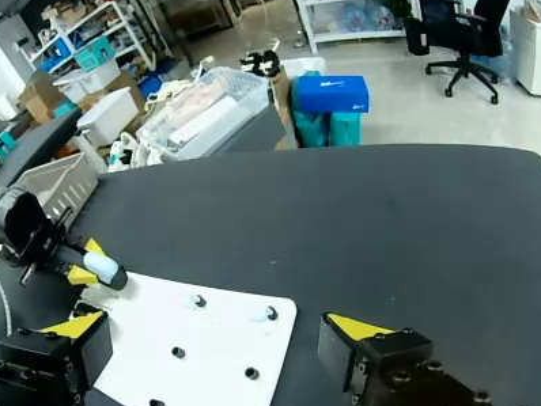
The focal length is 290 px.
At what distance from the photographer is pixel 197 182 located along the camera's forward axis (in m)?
0.448

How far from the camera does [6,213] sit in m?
0.228

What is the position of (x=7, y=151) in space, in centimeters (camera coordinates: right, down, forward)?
(-189.0, -41.4, 141.6)

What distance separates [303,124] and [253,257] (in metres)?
1.141

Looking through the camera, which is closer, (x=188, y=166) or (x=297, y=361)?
(x=297, y=361)

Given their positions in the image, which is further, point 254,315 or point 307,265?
point 307,265

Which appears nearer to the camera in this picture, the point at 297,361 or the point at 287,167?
the point at 297,361

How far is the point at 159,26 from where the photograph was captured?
9.968ft

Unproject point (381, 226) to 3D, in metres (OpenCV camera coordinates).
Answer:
(0.126, 0.025, 0.307)

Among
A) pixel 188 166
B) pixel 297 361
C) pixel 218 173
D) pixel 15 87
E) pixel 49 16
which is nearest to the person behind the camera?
pixel 297 361

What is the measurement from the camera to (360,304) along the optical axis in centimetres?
25.4

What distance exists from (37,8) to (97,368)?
5.724 meters

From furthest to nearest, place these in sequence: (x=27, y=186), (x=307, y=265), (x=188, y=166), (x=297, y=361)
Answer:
(x=27, y=186), (x=188, y=166), (x=307, y=265), (x=297, y=361)

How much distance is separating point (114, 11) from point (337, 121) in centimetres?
335.3

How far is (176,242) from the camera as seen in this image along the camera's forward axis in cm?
36.9

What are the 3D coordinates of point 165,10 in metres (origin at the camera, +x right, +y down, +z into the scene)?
(-1.245, -2.575, 2.962)

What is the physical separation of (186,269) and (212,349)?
11.6 cm

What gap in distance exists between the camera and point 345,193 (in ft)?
1.156

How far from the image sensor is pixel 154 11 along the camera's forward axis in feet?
9.198

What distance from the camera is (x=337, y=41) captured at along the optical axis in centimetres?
283.0

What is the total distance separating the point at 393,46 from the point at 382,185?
2.879 meters

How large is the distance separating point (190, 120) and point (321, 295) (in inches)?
31.47

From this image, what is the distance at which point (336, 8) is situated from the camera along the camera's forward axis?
2424 mm
